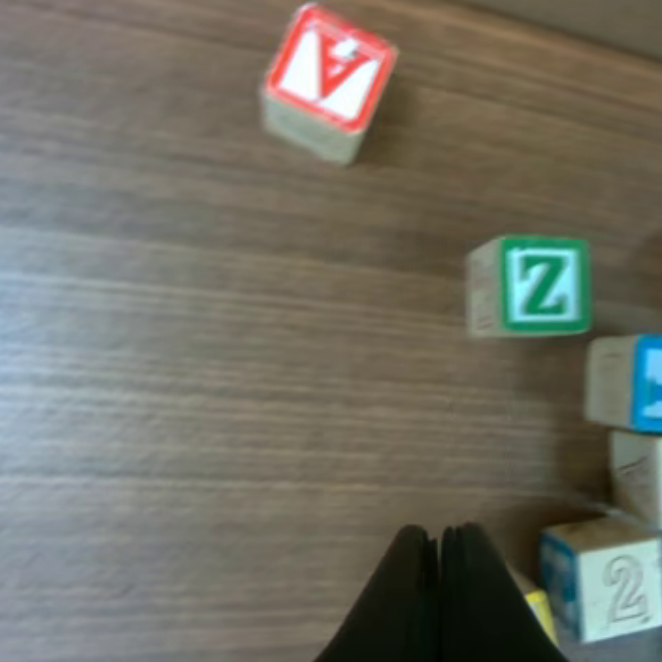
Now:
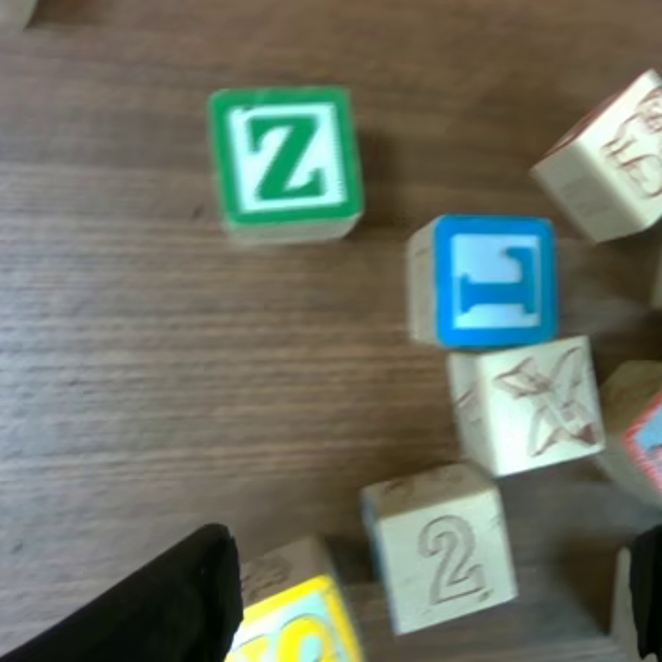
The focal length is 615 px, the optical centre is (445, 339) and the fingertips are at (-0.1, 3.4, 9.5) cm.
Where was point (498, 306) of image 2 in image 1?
out of view
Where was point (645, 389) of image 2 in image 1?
out of view
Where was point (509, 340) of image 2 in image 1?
out of view
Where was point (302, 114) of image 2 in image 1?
[557, 255]
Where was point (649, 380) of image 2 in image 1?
out of view
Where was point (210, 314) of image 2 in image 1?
[447, 385]
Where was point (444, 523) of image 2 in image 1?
[622, 561]
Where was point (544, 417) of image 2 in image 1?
out of view
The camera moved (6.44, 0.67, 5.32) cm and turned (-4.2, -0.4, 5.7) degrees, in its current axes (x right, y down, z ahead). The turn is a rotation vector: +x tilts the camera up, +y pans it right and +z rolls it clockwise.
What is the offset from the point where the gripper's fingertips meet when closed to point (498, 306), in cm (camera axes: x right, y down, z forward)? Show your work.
Match in image 1: out of view, so can't triangulate
Depth by eye ≈ 14.8 cm
Right of the camera = (x - centre x) × depth / focal length = (498 - 445) × 14.8 / 615 = 1.3 cm
Down from the camera = (y - centre y) × depth / focal length = (306 - 339) × 14.8 / 615 = -0.8 cm
Offset = (right, down, depth) - fingertips = (1.3, -0.8, 14.8) - (-0.1, 3.4, 9.5) = (1.4, -4.2, 5.3) cm
Would closing now pinch that exact spot? no
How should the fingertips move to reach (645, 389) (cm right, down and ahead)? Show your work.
Match in image 1: out of view, so can't triangulate
Depth by eye ≈ 16.6 cm
Right of the camera = (x - centre x) × depth / focal length = (645 - 445) × 16.6 / 615 = 5.4 cm
Down from the camera = (y - centre y) × depth / focal length = (389 - 339) × 16.6 / 615 = 1.3 cm
Offset = (right, down, depth) - fingertips = (5.4, 1.3, 16.6) - (-0.1, 3.4, 9.5) = (5.5, -2.1, 7.1) cm
Would closing now pinch that exact spot? no
